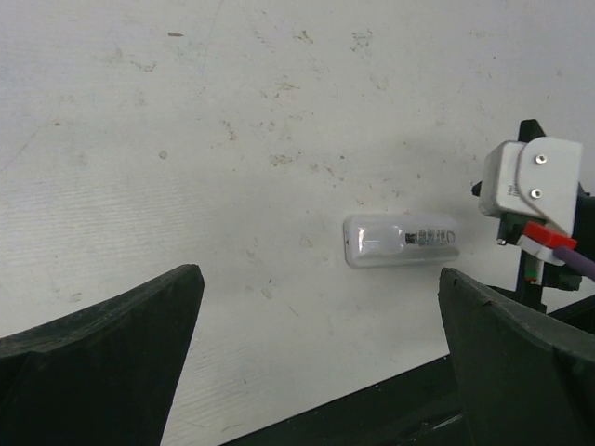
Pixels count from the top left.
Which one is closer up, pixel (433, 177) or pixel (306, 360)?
That would be pixel (306, 360).
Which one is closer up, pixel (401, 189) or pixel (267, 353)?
That would be pixel (267, 353).
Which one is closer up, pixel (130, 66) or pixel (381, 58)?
That would be pixel (130, 66).
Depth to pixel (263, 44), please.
Pixel (263, 44) sits about 15.4 in away.
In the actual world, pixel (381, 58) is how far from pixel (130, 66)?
~10.0 in
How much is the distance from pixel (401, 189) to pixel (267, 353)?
The distance is about 8.5 in.
